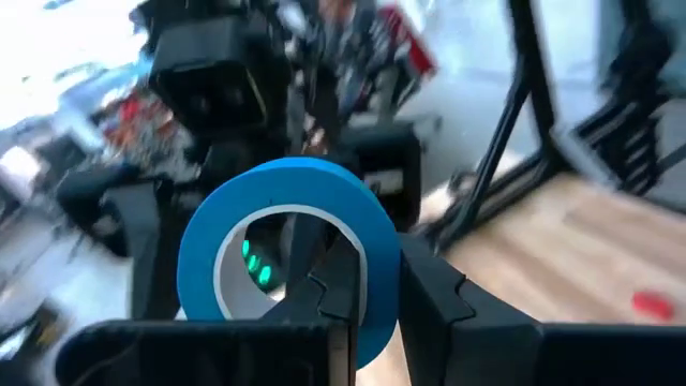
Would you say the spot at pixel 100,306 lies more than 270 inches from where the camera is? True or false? false
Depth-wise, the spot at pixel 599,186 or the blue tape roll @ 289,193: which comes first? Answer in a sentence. Comparing the spot at pixel 599,186 and the blue tape roll @ 289,193, the smaller distance from the camera belongs to the blue tape roll @ 289,193.
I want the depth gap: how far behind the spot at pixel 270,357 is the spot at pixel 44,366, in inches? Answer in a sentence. The front-to-back separation from the spot at pixel 270,357 back to the spot at pixel 44,366 is 117.1 inches.
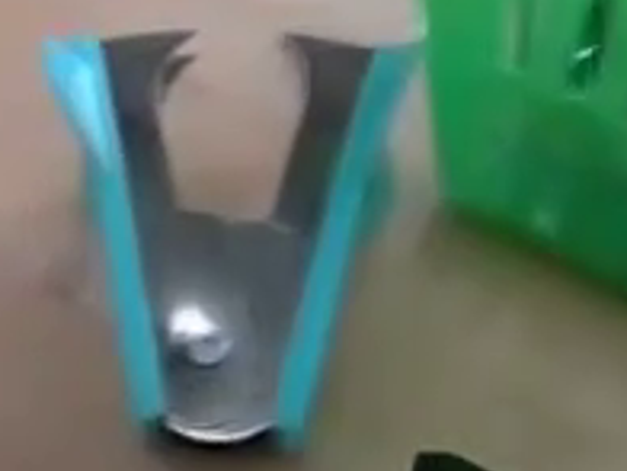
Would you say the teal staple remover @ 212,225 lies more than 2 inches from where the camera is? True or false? true
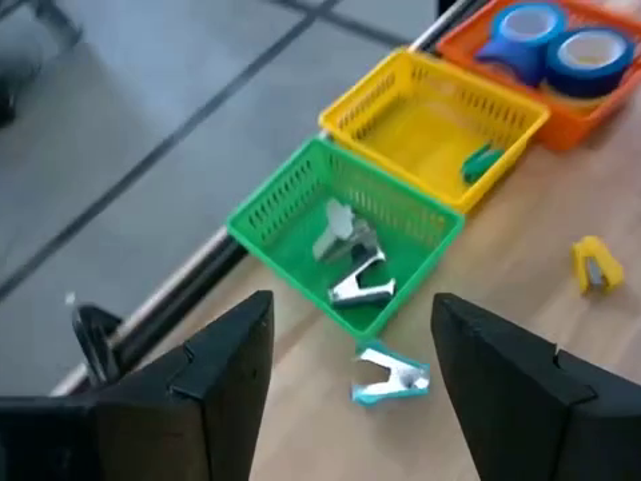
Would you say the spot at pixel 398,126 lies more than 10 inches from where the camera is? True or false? true
